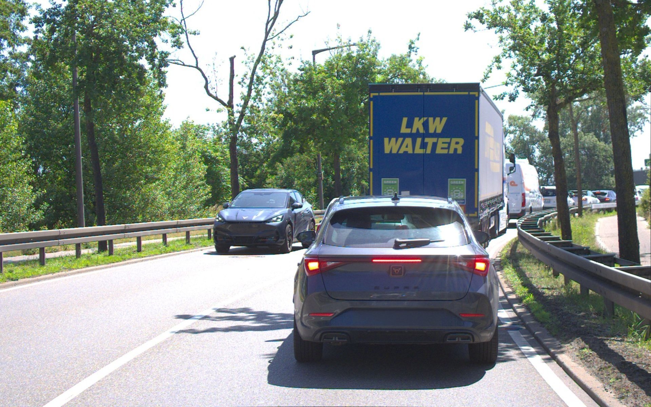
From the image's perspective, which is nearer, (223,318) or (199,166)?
(223,318)

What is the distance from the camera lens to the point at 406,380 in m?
9.19

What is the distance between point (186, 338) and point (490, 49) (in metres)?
16.3

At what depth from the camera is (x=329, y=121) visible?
160ft

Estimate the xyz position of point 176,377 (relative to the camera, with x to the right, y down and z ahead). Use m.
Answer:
(-1.18, 1.41, 9.27)

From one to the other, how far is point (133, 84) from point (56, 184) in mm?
12698

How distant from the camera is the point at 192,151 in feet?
160

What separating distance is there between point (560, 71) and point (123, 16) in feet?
33.2

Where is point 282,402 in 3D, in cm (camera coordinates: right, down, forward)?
(-29, 145, 837)

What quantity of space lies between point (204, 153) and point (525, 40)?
26.7 meters

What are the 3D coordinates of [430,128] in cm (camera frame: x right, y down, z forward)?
(246, -163, 2681)

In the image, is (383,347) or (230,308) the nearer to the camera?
(383,347)

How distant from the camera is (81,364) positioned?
10.0m

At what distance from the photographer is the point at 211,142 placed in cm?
4960

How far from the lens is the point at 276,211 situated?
1155 inches

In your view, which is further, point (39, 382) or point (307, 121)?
point (307, 121)

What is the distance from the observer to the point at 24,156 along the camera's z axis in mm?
36386

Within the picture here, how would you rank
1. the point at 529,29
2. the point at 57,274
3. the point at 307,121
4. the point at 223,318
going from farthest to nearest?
the point at 307,121
the point at 529,29
the point at 57,274
the point at 223,318

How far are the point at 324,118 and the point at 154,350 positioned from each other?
37.9 m

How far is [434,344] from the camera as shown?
9020mm

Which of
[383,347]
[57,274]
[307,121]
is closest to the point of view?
[383,347]

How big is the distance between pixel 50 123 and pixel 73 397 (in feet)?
114

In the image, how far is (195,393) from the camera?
28.6ft
